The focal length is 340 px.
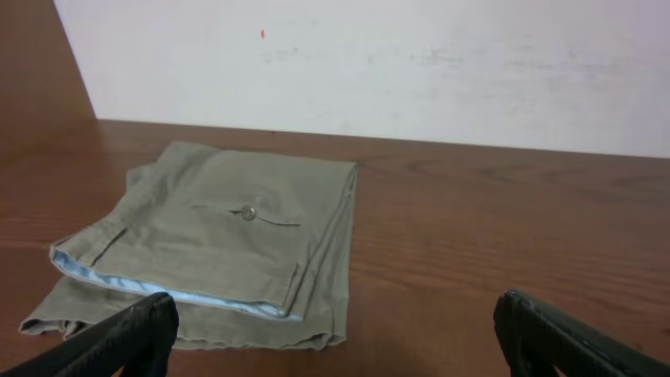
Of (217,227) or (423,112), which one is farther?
(423,112)

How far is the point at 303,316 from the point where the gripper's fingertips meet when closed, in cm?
19.0

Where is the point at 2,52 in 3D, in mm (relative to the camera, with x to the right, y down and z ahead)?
(-485, -197, 488)

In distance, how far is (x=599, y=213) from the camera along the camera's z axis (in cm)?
43.2

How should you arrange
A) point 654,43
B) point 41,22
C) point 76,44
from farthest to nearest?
point 76,44
point 41,22
point 654,43

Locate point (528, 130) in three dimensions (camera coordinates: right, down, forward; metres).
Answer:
(0.320, -0.099, 0.570)

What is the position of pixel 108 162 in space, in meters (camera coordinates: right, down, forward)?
(-0.344, -0.039, 0.504)

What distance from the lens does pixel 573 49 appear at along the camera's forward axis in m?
0.50

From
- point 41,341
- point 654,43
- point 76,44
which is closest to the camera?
point 41,341

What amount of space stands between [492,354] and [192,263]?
261mm

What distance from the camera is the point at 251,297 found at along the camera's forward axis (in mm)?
269

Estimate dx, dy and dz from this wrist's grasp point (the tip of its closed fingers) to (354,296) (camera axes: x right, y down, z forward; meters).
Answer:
(0.015, 0.064, 0.213)

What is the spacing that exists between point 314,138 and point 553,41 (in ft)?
1.29

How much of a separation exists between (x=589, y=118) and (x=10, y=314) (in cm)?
76.6

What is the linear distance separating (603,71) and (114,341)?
66.4 cm

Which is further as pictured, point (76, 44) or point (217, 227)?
point (76, 44)

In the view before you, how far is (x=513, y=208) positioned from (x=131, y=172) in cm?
50.1

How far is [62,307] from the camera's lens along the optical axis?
0.28 metres

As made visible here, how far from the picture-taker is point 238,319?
0.27 m

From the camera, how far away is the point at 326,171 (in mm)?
449

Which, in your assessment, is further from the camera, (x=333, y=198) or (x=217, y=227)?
(x=333, y=198)

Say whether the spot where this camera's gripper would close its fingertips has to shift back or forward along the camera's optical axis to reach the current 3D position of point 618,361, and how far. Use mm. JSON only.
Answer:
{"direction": "back", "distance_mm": 37}

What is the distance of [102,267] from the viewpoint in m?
0.29

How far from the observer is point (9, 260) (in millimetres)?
332

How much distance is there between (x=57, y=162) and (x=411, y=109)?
554 mm

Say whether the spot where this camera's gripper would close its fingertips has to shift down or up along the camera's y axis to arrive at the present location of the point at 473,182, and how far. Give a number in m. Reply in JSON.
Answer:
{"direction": "up", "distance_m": 0.043}

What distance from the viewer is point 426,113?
0.57 metres
